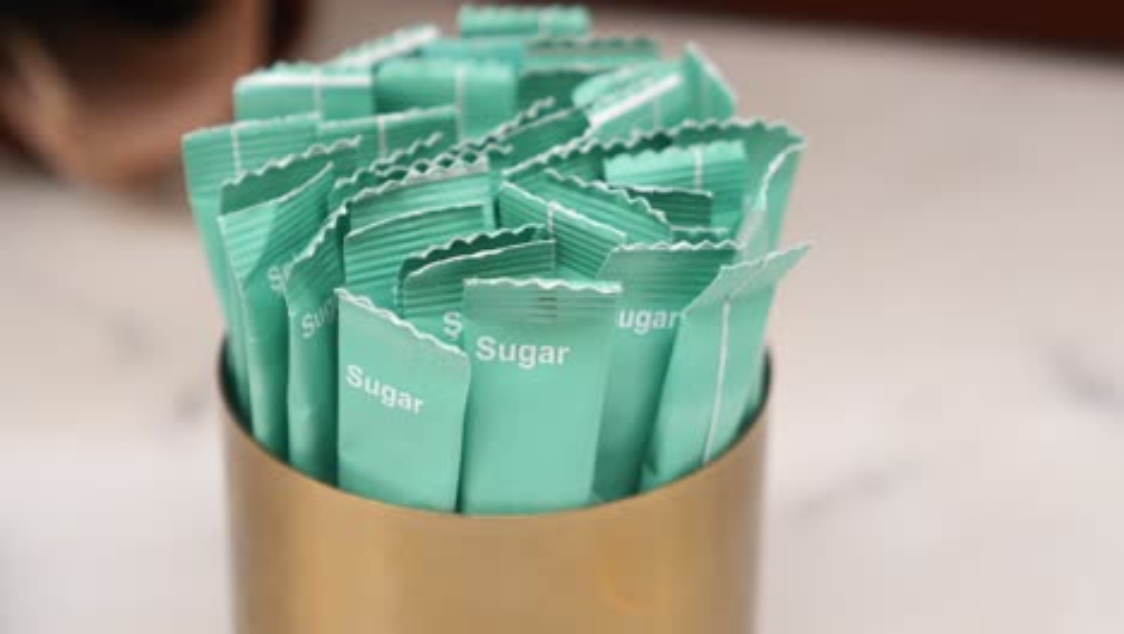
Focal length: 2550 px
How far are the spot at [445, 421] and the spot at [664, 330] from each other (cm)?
Around 3.5 cm, point to point.
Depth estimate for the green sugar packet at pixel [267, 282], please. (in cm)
It's roughly 36.5 cm from the lens.
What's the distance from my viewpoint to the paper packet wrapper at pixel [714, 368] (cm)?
36.8 cm or so.
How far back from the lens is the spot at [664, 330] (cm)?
Depth: 36.6 cm.
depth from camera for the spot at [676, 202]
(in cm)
It's 37.5 cm away.
